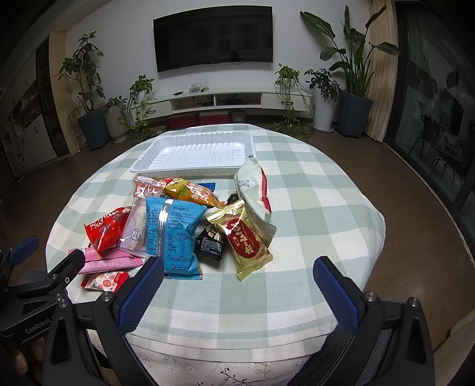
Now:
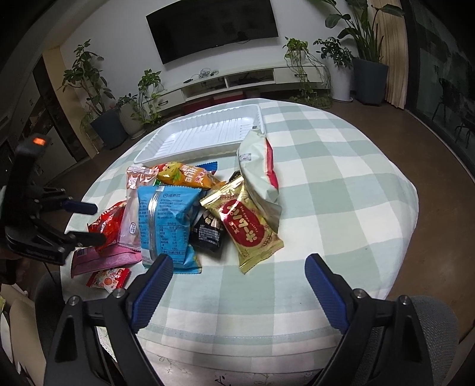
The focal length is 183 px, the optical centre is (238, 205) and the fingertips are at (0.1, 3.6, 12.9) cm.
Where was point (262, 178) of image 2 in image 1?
[258, 202]
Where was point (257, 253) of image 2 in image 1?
[252, 264]
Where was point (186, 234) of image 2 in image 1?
[193, 244]
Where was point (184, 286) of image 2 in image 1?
[187, 290]
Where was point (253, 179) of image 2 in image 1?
[252, 203]
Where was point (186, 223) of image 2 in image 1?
[193, 235]
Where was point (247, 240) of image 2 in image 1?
[245, 253]
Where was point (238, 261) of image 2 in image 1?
[236, 269]
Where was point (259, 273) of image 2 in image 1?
[253, 280]
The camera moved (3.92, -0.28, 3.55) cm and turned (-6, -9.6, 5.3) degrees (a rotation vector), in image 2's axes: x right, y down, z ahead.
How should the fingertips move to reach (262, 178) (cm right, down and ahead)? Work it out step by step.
Same point in image 1: (258, 202)
Lens distortion: small
With the camera's turn undone = (258, 202) rotated by (6, 9.6, -5.3) degrees = (289, 179)
Shift in x = 289 − 262 = 27 px
Pixels from centre = 289 − 238 = 51 px
Depth = (focal length × move right − pixels from centre × move ahead) / shift = (183 × 3.92 − 51 × 3.55) / 27 = (717.36 − 181.05) / 27 = 536.31 / 27 = 19.9 cm
Right of the camera ≈ 2.7 cm
Down from the camera ≈ -3.1 cm
From the fingertips = (right, down, depth) − fingertips = (2.7, -3.1, 19.9) − (0.1, 3.6, 12.9) = (2.6, -6.7, 7.0) cm
Between the fingers? no
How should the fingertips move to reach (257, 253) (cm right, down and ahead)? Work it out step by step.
Same point in image 1: (252, 264)
Lens distortion: small
With the camera's turn undone = (252, 264) rotated by (6, 9.6, -5.3) degrees = (287, 242)
Shift in x = 287 − 257 = 30 px
Pixels from centre = 287 − 238 = 49 px
Depth = (focal length × move right − pixels from centre × move ahead) / shift = (183 × 3.92 − 49 × 3.55) / 30 = (717.36 − 173.95) / 30 = 543.41 / 30 = 18.1 cm
Right of the camera ≈ 2.0 cm
Down from the camera ≈ 4.9 cm
From the fingertips = (right, down, depth) − fingertips = (2.0, 4.9, 18.1) − (0.1, 3.6, 12.9) = (1.9, 1.3, 5.2) cm
Between the fingers? no
